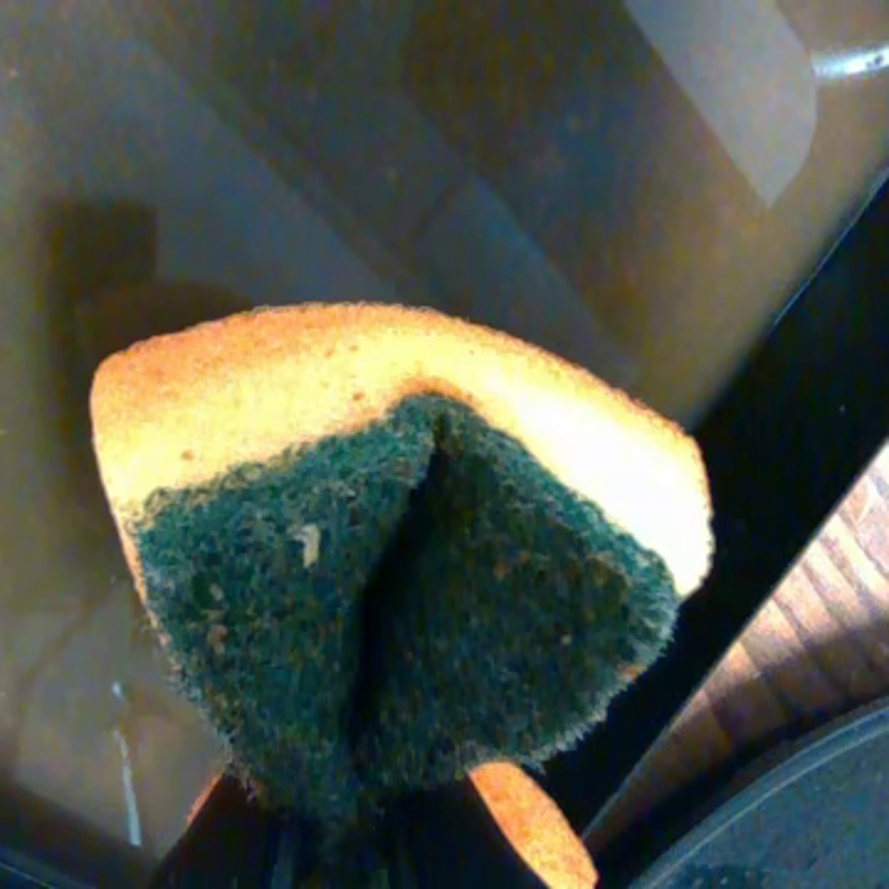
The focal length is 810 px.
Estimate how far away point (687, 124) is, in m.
0.163
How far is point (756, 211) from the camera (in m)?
0.173
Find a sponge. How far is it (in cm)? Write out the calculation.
Pixel: (411, 507)
Edge pixels: (161, 640), (637, 405)
Apparent size = √((637 − 161)² + (640 − 405)²) = 531 px
Physical size ≈ 4.4 cm
Distance = focal length × physical size ÷ apparent size = 810 × 4.4 ÷ 531 = 6.7 cm
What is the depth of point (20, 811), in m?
0.150
